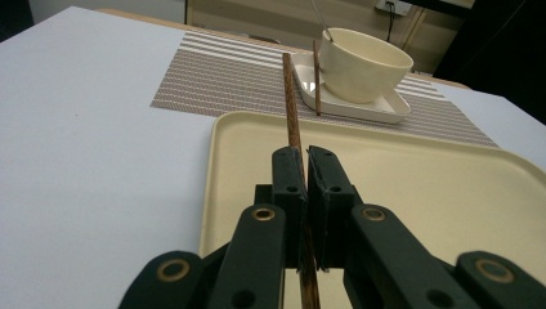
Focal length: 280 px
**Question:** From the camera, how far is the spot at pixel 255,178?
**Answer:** From the viewpoint of this photo, the spot at pixel 255,178 is 21.7 cm away.

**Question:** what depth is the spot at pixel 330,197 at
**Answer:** The spot at pixel 330,197 has a depth from the camera of 7.4 cm.

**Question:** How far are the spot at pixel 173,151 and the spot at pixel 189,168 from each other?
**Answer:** In the real scene, the spot at pixel 173,151 and the spot at pixel 189,168 are separated by 2.3 cm, point to point.

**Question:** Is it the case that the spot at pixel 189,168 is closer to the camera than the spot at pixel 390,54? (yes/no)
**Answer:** yes

